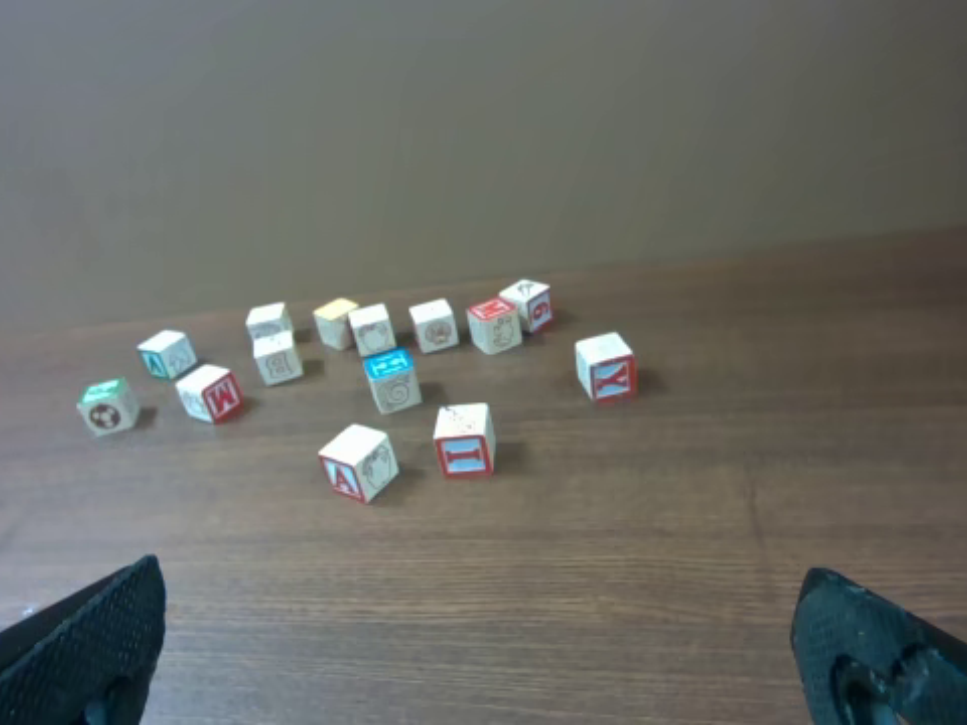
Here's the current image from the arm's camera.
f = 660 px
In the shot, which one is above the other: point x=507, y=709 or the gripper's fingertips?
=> The gripper's fingertips
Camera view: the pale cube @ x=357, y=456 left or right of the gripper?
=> Left
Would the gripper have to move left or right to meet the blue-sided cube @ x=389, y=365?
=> Left
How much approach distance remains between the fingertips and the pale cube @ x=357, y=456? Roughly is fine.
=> 24 centimeters
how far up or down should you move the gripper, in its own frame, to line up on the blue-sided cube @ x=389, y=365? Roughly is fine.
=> Down 11 centimeters
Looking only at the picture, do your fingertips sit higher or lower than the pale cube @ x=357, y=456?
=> Lower
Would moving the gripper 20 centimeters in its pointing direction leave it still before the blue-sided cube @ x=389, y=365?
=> Yes
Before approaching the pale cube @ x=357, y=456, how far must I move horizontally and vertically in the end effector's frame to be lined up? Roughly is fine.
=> Left 7 centimeters, then down 13 centimeters
